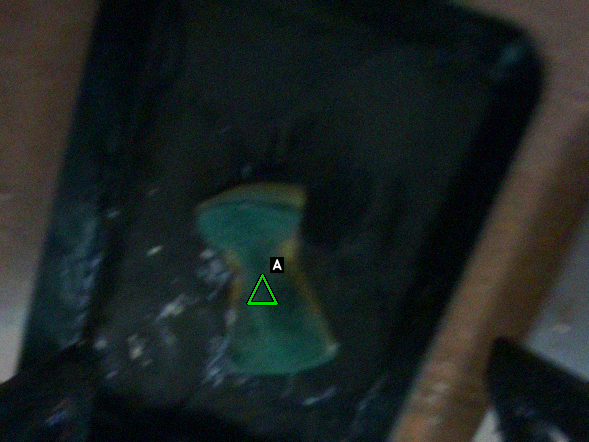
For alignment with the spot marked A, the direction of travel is left.
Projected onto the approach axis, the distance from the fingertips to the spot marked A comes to nine centimetres.
